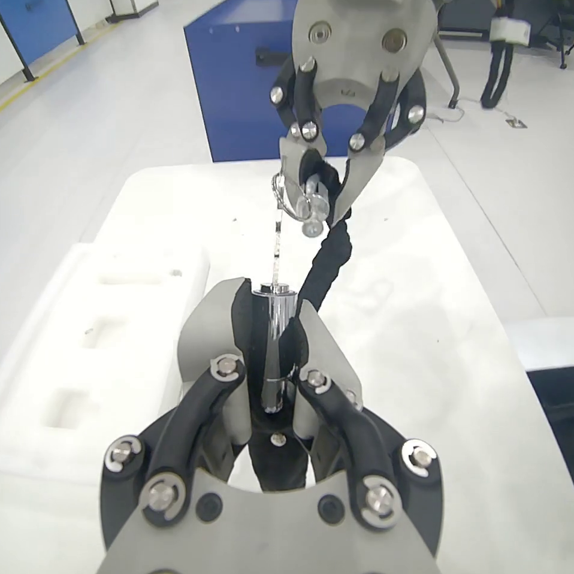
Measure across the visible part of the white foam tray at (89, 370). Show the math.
True size ≈ 30.0 cm
Edge pixels: (40, 477), (158, 246)
Size in the image = sqrt((158 - 40)^2 + (477 - 246)^2) = 259 px
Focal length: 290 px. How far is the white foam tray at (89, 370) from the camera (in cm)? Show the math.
Distance from the camera = focal length * true size / size in the image = 290 * 30.0 / 259 = 33.6 cm
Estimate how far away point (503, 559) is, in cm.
22.0
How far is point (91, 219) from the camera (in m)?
1.506
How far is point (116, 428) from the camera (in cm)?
26.9
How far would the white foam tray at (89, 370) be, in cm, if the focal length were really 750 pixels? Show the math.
Distance from the camera = focal length * true size / size in the image = 750 * 30.0 / 259 = 86.9 cm
